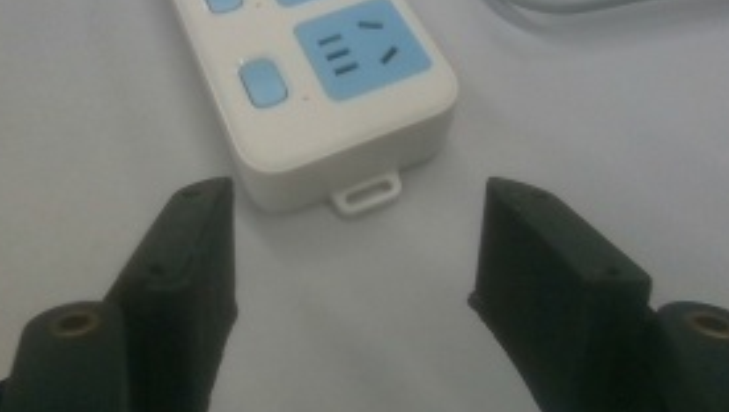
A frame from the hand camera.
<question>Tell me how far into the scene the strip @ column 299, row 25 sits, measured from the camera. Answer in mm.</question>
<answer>182 mm.</answer>
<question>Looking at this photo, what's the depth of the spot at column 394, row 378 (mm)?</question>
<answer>165 mm.</answer>
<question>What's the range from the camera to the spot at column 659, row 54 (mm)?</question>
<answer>221 mm.</answer>
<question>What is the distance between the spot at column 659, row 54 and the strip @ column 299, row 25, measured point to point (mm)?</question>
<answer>135 mm.</answer>
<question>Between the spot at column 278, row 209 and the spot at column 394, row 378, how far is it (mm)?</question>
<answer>61 mm.</answer>
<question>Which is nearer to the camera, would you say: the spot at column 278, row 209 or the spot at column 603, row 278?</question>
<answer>The spot at column 603, row 278.</answer>
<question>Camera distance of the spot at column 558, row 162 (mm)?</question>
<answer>199 mm.</answer>
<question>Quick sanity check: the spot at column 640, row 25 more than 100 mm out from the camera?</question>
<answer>Yep.</answer>
